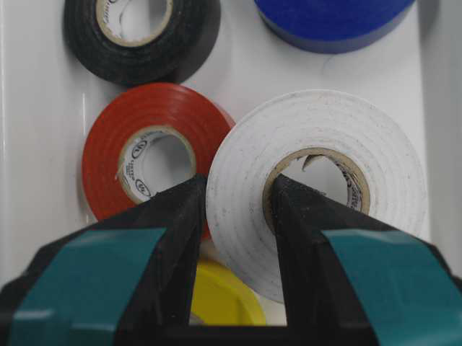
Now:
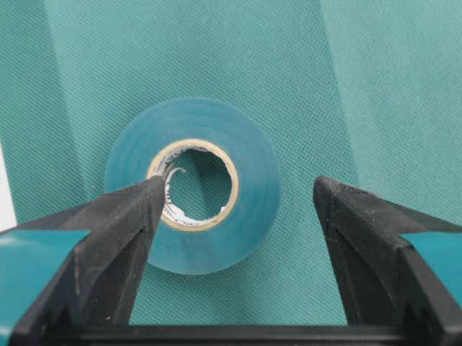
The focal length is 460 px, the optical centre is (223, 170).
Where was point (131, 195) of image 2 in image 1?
on the gripper
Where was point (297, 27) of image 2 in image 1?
out of view
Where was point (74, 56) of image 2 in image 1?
out of view
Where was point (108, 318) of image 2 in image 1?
on the gripper
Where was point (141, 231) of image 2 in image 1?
on the gripper
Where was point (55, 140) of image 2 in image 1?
out of view
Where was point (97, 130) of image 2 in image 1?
out of view
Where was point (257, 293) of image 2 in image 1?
out of view
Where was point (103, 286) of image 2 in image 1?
on the gripper
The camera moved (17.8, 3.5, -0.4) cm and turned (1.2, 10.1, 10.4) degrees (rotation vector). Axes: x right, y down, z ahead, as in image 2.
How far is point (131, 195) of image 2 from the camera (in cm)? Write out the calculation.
In image 1: it moves with the camera, so can't triangulate
Estimated depth ≈ 13.5 cm
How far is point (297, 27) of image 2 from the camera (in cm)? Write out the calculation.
In image 1: out of view, so can't triangulate
Estimated depth ≈ 19.8 cm
